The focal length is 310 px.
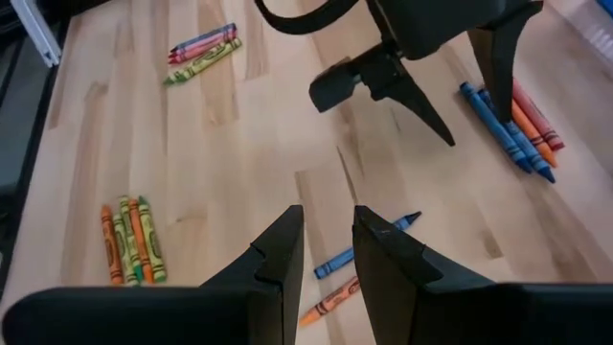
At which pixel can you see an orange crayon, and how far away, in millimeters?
[329, 302], 223 millimeters

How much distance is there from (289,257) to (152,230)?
267mm

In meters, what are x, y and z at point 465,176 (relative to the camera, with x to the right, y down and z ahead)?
(0.125, 0.005, 0.240)

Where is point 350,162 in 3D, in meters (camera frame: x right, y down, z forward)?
(0.039, -0.006, 0.271)

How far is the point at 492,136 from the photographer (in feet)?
0.812

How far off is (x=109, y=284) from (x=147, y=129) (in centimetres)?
16.6

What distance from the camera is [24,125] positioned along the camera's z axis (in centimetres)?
42.0

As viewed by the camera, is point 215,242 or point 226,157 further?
point 226,157

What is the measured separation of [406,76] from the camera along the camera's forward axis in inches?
8.20

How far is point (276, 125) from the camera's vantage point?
1.015 feet

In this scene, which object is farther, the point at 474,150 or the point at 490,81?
the point at 474,150

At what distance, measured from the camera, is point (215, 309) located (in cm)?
3.3

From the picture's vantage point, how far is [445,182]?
0.242 meters

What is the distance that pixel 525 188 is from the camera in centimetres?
22.5

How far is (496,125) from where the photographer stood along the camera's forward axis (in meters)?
0.244

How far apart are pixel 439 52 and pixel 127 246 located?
0.345 meters

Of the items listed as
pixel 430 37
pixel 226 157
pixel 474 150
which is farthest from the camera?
pixel 226 157

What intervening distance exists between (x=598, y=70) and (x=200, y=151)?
35.5cm

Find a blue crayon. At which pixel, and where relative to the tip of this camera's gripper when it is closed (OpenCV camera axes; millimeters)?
[335, 263], offset (13, 52, 125)
